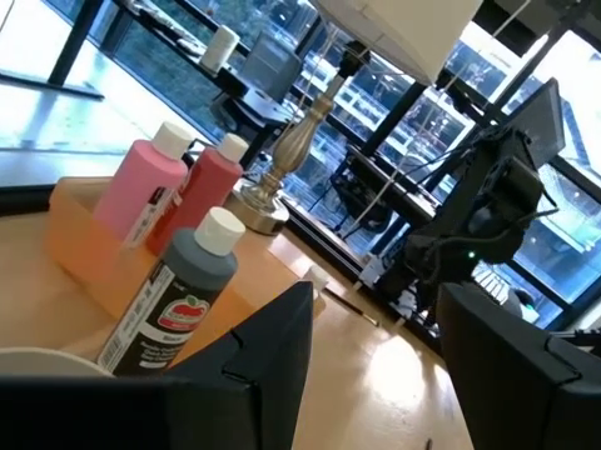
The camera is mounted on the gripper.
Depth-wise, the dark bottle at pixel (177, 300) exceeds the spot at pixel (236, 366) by 8 inches.
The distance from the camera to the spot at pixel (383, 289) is 31 inches.
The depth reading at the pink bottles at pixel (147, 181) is 14 inches.
